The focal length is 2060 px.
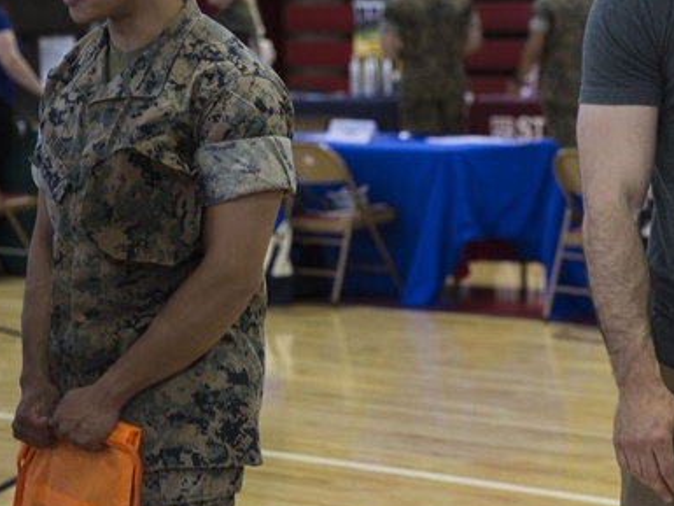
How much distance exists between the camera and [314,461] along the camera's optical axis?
6637mm

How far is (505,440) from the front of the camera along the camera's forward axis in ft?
22.5

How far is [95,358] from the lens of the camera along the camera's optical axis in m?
2.96

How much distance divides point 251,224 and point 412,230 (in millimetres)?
7456

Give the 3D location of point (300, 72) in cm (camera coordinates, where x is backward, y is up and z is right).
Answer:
(-1722, 150, -30)

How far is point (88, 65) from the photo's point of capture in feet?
9.92

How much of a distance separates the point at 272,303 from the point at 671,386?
7.56 metres

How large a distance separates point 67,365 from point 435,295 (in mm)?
7234

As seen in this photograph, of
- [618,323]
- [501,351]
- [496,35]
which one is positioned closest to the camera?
[618,323]

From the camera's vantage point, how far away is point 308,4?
1711 centimetres

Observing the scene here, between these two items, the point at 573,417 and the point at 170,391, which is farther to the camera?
the point at 573,417

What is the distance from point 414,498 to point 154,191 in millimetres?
3297

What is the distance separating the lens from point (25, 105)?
11.6m

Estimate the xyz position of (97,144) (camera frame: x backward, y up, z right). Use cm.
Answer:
(-291, 15, -33)

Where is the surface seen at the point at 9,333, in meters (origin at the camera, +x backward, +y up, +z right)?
(-9.71, -0.37, -1.51)

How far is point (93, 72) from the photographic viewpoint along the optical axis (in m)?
3.00

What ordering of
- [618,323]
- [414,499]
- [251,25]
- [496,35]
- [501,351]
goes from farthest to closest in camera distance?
1. [496,35]
2. [251,25]
3. [501,351]
4. [414,499]
5. [618,323]

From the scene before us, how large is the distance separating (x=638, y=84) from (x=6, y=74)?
8.80 metres

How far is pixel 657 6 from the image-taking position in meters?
2.76

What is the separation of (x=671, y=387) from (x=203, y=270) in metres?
0.67

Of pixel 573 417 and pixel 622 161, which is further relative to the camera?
pixel 573 417

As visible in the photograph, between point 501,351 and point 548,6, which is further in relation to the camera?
point 548,6

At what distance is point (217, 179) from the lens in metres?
2.85
